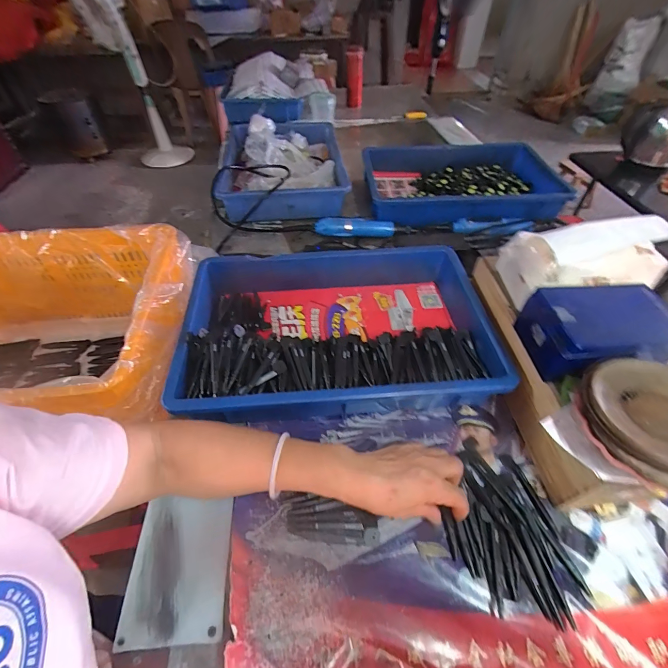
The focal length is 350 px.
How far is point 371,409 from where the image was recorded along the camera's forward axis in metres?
0.47

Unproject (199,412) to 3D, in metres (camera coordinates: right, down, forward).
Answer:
(-0.157, 0.092, 0.403)

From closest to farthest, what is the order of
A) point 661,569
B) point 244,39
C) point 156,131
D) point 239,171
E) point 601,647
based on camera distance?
point 601,647 < point 661,569 < point 239,171 < point 244,39 < point 156,131

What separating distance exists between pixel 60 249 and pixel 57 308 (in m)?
0.17

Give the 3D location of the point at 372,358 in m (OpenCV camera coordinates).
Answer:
(0.056, 0.035, 0.505)

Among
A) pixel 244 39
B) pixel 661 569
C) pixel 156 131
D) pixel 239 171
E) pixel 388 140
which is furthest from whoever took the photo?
pixel 156 131

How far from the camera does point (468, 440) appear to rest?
1.483ft

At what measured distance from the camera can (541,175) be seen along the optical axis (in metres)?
0.86

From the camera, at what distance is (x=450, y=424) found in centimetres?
46.7

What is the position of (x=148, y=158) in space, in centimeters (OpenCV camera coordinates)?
(-116.1, -109.6, 216.2)

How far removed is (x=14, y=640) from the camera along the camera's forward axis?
0.19 m

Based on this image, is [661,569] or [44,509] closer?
[44,509]

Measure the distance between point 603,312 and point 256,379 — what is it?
1.328ft

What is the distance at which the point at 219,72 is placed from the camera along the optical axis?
1671mm

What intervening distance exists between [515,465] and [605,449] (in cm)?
13.3

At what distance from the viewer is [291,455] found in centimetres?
34.9

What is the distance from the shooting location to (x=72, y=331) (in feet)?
2.40

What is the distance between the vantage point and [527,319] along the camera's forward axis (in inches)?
16.10

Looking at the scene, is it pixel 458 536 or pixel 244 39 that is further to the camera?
pixel 244 39

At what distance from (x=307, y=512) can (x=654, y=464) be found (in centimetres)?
32.7

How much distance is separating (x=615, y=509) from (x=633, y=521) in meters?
0.02

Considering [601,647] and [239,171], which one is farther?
[239,171]

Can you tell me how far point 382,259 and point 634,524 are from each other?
1.544ft
